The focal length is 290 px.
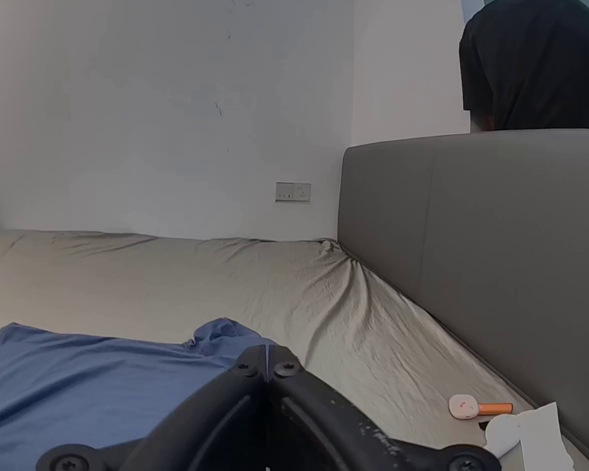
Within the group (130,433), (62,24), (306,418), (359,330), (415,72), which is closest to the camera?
(306,418)

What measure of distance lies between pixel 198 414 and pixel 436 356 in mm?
657

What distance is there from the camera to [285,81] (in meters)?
1.303

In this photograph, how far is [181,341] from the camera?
1.857 ft

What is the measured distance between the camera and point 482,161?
0.539 metres

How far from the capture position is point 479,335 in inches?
21.23

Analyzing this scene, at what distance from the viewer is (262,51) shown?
124.0cm

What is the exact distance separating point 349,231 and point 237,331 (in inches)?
33.31

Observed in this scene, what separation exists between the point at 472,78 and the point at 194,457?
855 mm

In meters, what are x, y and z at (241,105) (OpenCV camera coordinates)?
(-0.255, -0.638, 1.288)

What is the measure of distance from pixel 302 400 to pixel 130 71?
5.226 feet

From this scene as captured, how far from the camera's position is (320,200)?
4.866 feet

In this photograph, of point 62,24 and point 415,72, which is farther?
point 62,24

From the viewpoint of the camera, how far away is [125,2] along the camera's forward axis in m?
1.001

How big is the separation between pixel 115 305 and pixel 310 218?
1049 millimetres

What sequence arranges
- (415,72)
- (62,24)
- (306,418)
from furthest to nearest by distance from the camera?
(62,24)
(415,72)
(306,418)

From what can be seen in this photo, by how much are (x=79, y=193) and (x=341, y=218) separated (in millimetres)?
1382

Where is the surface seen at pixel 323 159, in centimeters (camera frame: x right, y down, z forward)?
(15.1, -39.2, 143.5)

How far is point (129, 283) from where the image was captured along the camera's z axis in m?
0.801

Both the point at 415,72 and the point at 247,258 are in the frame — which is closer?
the point at 415,72

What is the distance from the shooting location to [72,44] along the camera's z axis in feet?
3.246

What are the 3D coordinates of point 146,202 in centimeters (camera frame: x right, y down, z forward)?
(-74.2, -16.3, 129.7)

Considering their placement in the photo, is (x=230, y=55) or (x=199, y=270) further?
(x=230, y=55)
